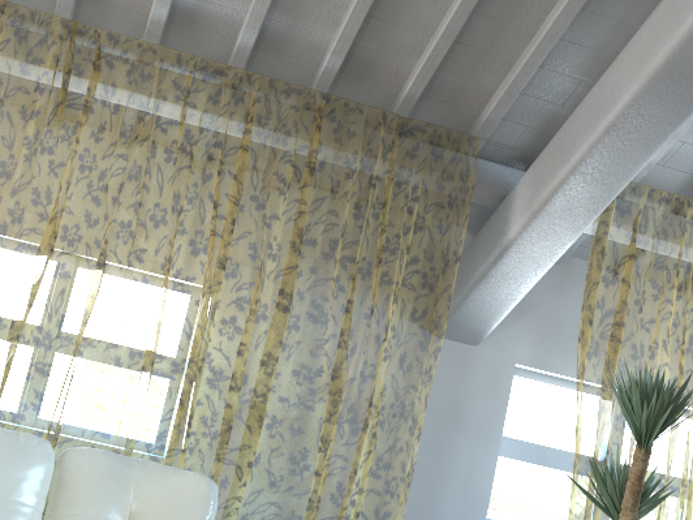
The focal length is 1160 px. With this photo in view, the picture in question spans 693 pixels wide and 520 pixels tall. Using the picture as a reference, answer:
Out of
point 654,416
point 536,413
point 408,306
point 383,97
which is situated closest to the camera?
point 654,416

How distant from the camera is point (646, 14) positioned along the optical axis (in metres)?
5.18

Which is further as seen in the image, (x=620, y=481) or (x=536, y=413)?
(x=536, y=413)

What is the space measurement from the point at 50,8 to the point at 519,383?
11.1 ft

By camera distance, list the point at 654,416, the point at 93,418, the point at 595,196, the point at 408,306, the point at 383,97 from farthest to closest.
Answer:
1. the point at 408,306
2. the point at 93,418
3. the point at 383,97
4. the point at 595,196
5. the point at 654,416

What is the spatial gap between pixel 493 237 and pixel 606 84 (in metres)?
1.16

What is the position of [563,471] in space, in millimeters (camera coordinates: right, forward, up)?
(1251, 6791, -1217)

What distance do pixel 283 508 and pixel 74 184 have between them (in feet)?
12.1

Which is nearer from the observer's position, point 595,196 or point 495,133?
point 595,196

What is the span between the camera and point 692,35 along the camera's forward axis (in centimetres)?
448

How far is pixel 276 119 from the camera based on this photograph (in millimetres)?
11247

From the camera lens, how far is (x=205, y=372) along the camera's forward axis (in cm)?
1067

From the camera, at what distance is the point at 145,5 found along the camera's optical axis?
5.35 meters

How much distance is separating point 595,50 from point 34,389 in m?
7.05

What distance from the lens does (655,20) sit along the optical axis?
15.5 ft

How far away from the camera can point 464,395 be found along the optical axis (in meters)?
6.53

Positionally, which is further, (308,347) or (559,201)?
(308,347)

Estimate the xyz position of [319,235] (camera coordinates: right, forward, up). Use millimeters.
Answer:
(-267, 11471, 248)

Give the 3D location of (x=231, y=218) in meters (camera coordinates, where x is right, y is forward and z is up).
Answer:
(-1.59, 15.82, 0.57)

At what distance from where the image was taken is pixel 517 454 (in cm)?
673

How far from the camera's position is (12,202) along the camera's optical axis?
10.9 m

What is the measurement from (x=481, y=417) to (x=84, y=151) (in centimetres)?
610

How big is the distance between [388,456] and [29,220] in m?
4.16
